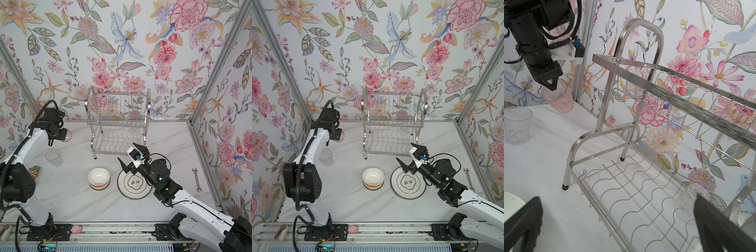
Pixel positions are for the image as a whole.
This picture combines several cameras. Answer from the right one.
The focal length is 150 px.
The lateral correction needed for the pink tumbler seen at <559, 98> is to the left.
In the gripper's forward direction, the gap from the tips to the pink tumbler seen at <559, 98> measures 35.2 centimetres.
